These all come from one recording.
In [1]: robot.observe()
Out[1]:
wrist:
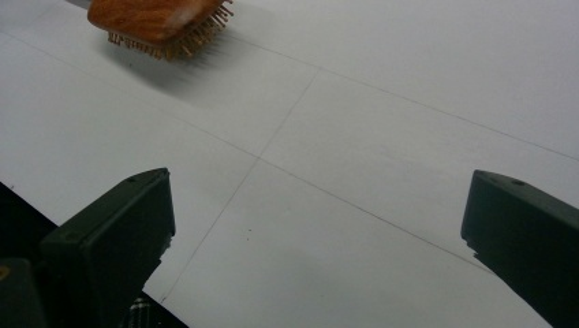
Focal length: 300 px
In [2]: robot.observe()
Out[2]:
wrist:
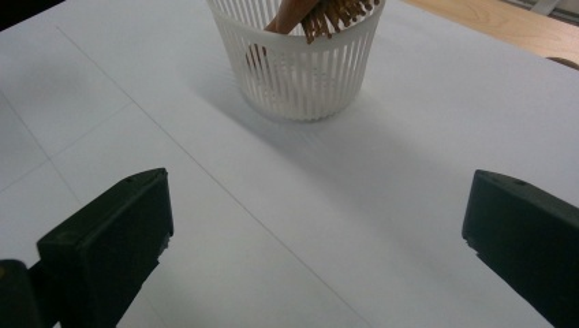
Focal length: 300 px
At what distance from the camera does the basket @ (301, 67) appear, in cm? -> 20.9 centimetres.
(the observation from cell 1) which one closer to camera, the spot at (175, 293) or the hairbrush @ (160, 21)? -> The spot at (175, 293).
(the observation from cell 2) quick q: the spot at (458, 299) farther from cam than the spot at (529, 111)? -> No.
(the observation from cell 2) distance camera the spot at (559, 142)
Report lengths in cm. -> 24.1 centimetres.
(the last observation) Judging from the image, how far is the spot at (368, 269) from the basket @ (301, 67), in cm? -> 14.8 centimetres.
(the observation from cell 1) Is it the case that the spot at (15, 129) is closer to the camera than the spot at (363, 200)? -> No.
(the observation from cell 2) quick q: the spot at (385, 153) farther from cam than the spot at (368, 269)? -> Yes.
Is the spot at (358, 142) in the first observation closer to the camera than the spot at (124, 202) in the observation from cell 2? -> No.
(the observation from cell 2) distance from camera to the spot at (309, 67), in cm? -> 20.8 centimetres.
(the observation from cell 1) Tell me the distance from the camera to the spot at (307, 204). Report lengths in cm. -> 19.2 centimetres.
